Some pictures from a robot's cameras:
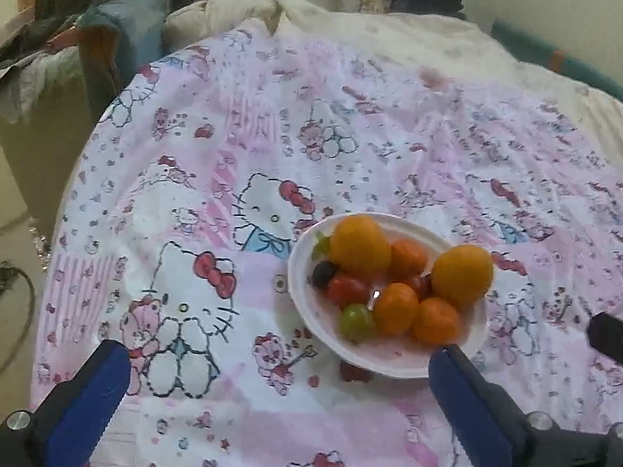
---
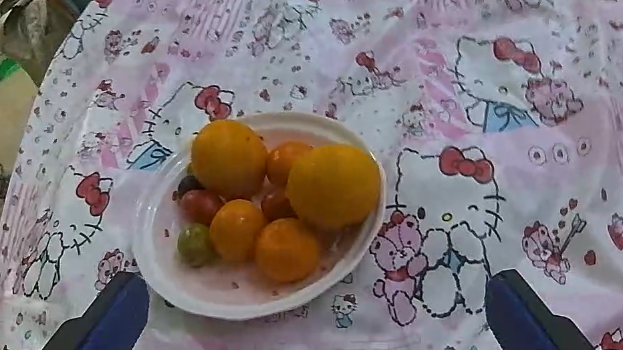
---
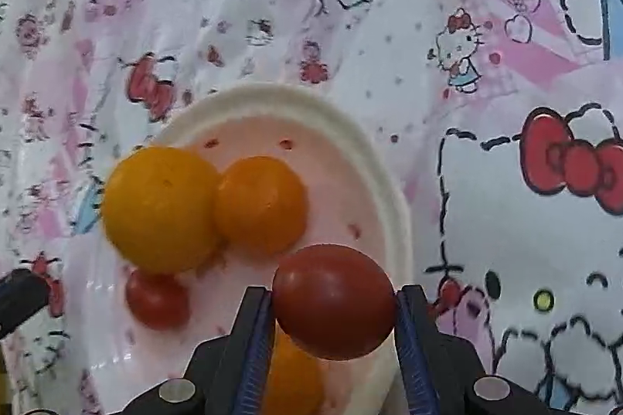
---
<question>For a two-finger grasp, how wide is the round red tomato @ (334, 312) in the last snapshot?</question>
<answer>3.2 cm</answer>
